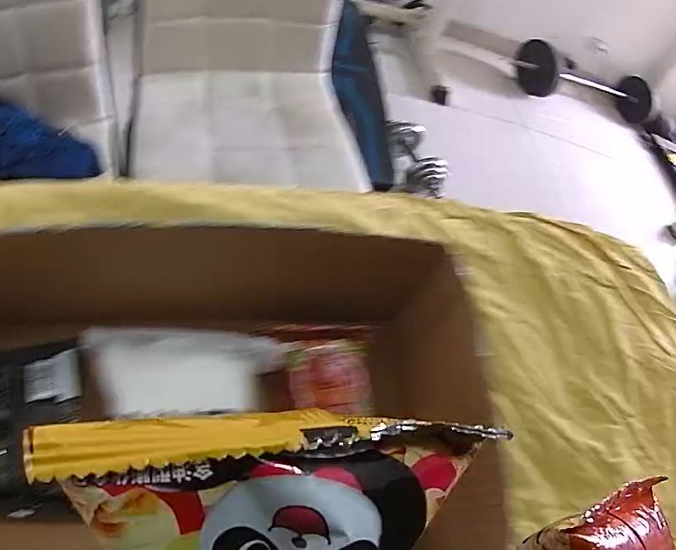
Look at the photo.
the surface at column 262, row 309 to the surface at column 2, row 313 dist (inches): 7.5
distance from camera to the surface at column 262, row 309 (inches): 14.1
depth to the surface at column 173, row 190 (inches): 16.4
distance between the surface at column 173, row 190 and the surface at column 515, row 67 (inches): 89.2
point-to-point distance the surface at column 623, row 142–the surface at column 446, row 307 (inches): 103.4
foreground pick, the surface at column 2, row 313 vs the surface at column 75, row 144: surface at column 2, row 313
